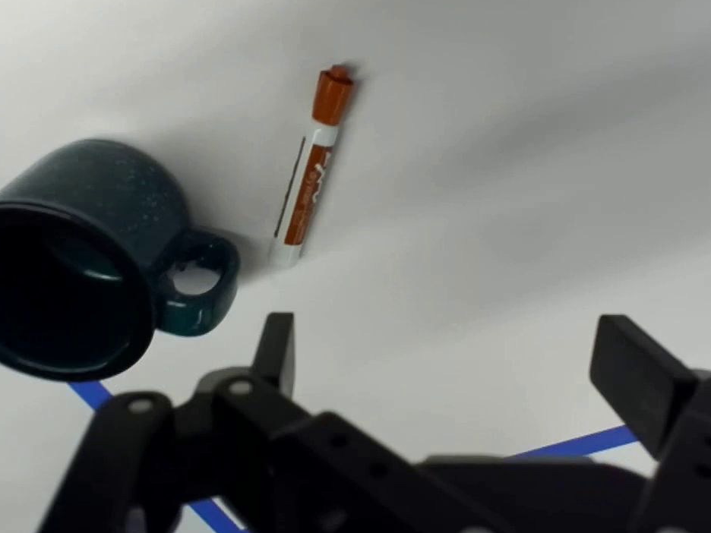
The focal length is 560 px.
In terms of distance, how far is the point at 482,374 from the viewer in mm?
412

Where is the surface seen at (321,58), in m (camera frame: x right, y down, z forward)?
(-0.018, -0.108, 0.290)

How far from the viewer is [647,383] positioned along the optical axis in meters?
0.134

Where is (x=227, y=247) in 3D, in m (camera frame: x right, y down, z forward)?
(-0.076, -0.012, 0.329)

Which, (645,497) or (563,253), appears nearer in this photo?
(645,497)

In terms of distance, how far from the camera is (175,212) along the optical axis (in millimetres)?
312

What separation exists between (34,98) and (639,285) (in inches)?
15.04

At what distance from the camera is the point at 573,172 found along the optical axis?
32.8 centimetres

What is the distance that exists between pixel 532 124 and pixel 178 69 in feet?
0.633

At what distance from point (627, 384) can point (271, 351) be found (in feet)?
0.296

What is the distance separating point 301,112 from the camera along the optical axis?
0.305 m

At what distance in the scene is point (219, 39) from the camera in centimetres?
28.3

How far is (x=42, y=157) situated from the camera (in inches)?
12.47

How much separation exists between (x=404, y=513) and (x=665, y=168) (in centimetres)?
32.0

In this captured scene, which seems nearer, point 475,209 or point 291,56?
point 291,56

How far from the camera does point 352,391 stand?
421 millimetres

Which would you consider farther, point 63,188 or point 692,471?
point 63,188

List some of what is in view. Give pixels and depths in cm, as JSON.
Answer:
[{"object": "marker", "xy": [308, 181], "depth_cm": 31.9}]
